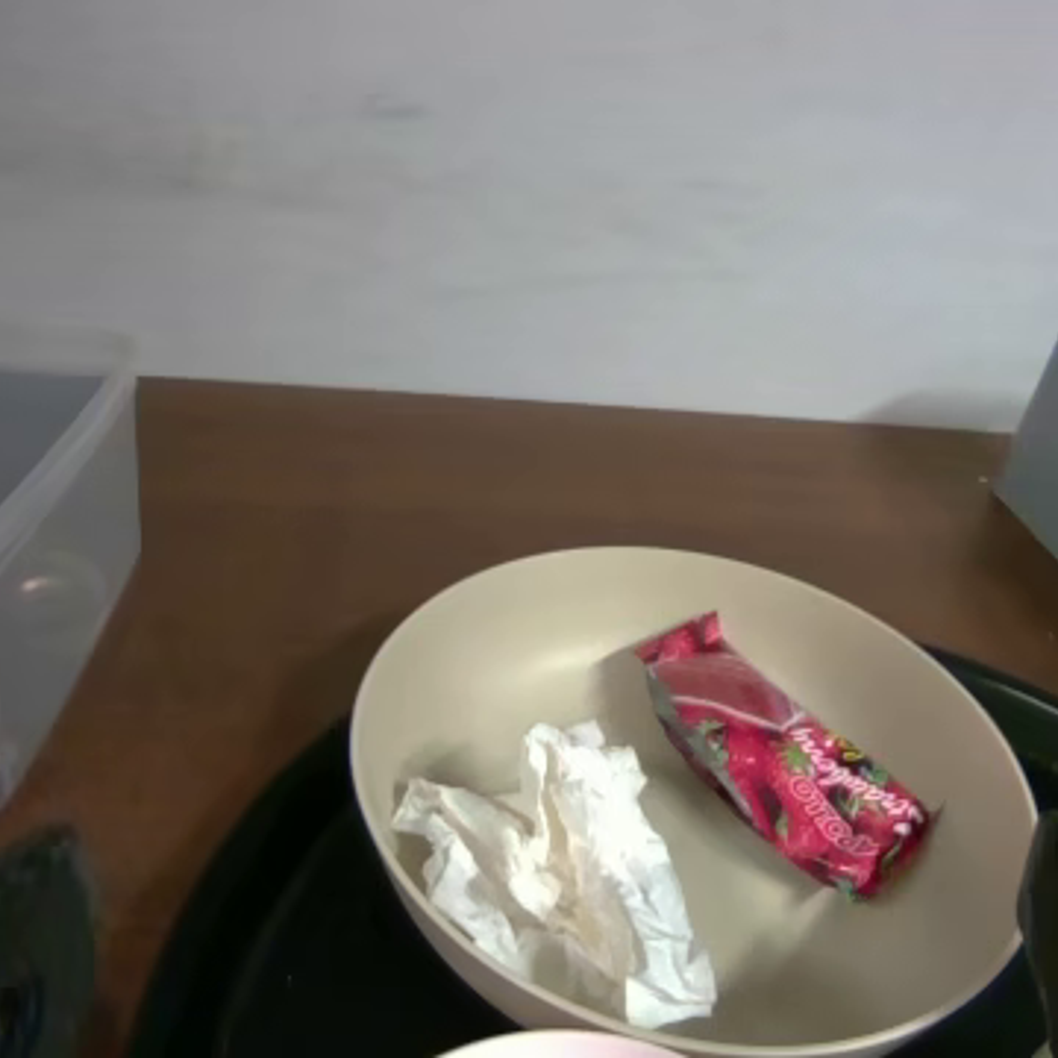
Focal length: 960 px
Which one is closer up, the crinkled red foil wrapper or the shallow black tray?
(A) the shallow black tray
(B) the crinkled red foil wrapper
(A) the shallow black tray
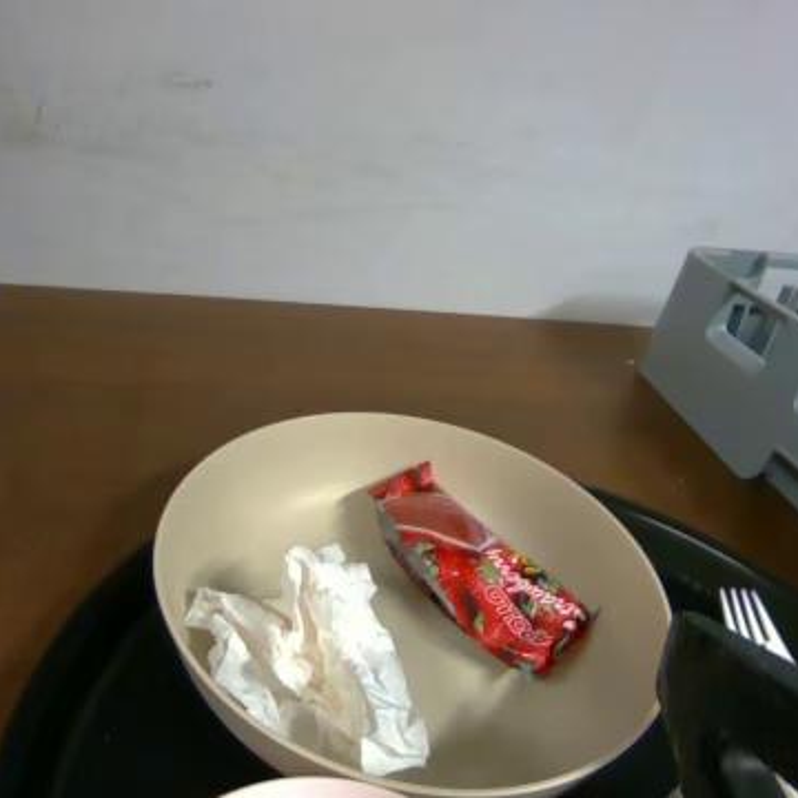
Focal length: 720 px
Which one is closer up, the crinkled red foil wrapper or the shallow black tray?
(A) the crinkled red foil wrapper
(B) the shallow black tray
(B) the shallow black tray
